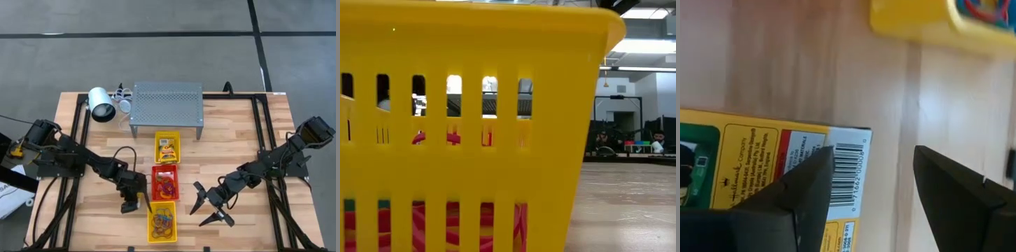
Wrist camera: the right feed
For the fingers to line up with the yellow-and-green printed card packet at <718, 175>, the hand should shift 0.06 m left.
